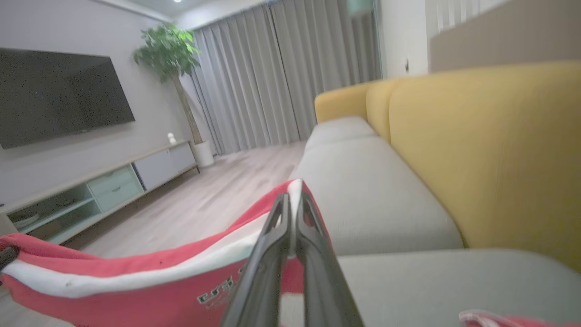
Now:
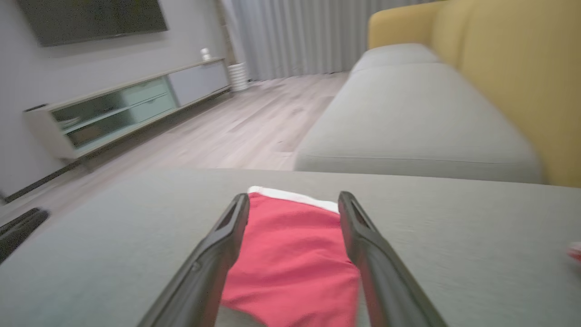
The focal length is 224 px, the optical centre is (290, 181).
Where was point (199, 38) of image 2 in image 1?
[164, 124]
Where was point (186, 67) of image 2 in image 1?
[152, 152]
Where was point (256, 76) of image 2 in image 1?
[221, 150]
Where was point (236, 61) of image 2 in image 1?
[201, 140]
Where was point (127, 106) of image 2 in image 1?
[92, 197]
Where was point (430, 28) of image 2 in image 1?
[363, 103]
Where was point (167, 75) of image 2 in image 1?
[133, 162]
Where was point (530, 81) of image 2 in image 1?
[435, 159]
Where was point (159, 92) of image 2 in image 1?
[125, 179]
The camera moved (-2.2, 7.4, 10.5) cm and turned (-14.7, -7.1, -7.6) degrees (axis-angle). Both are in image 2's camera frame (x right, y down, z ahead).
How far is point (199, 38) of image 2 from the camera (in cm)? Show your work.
Match in image 1: (164, 124)
Lens distortion: small
Without the rotation = (164, 124) rotated by (14.7, 7.1, 7.6) degrees = (199, 47)
Parallax in y = 47 - 38 = 9 px, too small to triangulate
Depth by eye ≈ 277.1 cm
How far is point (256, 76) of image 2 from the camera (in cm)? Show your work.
Match in image 1: (221, 150)
Lens distortion: small
Without the rotation = (221, 150) rotated by (14.7, 7.1, 7.6) degrees = (255, 82)
Parallax in y = 82 - 76 = 6 px, too small to triangulate
Depth by eye ≈ 382.9 cm
